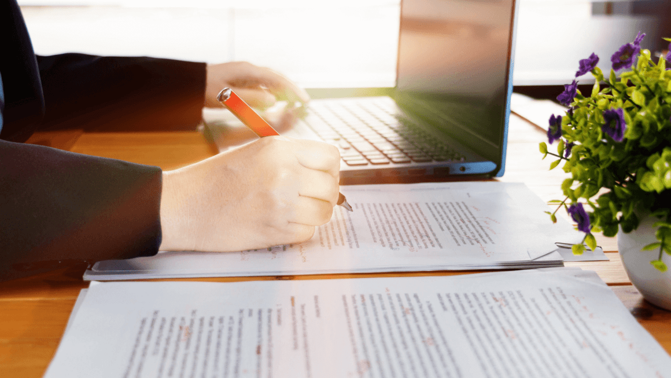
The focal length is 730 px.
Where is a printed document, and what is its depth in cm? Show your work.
Location: (390, 235)
Endpoints: (84, 275), (564, 221)
Size in the image = sqrt((564 - 84)**2 + (275 - 221)**2) = 483 px
True size ~ 28.5 cm
Depth = focal length * true size / size in the image = 730 * 28.5 / 483 = 43.1 cm
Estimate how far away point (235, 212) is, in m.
0.415
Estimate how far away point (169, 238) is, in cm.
40.9
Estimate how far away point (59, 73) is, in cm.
66.9
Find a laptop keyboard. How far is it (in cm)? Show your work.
Location: (375, 133)
Endpoints: (306, 116), (464, 158)
Size in the image = sqrt((464 - 306)**2 + (158 - 116)**2) = 163 px
True size ~ 13.3 cm
Depth = focal length * true size / size in the image = 730 * 13.3 / 163 = 59.6 cm
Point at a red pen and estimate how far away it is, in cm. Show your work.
Location: (255, 123)
Endpoints: (219, 92), (351, 209)
Size in the image = sqrt((351 - 219)**2 + (209 - 92)**2) = 176 px
True size ~ 10.7 cm
Depth = focal length * true size / size in the image = 730 * 10.7 / 176 = 44.4 cm
